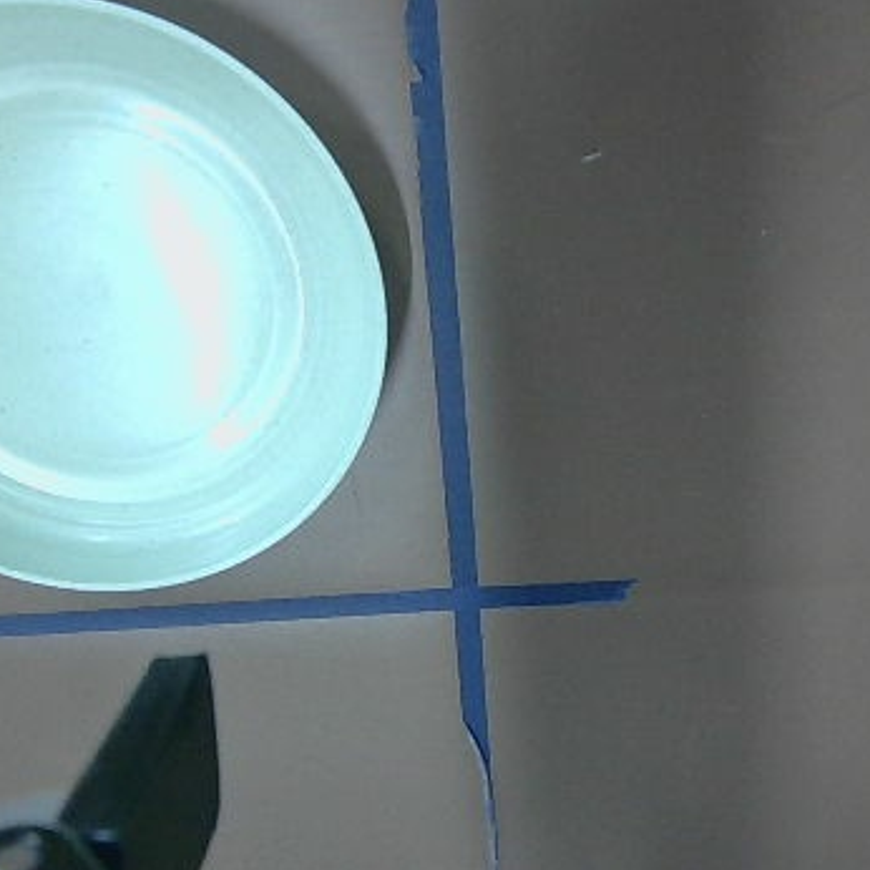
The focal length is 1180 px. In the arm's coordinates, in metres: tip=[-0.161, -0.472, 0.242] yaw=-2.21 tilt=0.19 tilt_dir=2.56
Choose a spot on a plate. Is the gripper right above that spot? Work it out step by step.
Plate: pixel (71, 308)
Spot straight below the gripper: (519, 224)
Error right in the image: about -0.149 m
Error up in the image: about -0.023 m
Image right, in the arm's axes = (cos(yaw), sin(yaw)) = (cos(-2.21), sin(-2.21)) = (-0.597, -0.803)
Image up, in the arm's axes = (-sin(yaw), cos(yaw)) = (0.803, -0.597)
Move = error right * image right + error up * image up = -0.149 * (-0.597, -0.803) + (-0.023) * (0.803, -0.597) = (0.070, 0.133) m
Goal = tip + move = (-0.161, -0.472) + (0.070, 0.133) = (-0.091, -0.339) m
Distance to move = sqrt(0.070^2 + 0.133^2) = 0.150 m
Lined up (within 0.02 m)? 0.150 >= 0.02, so no
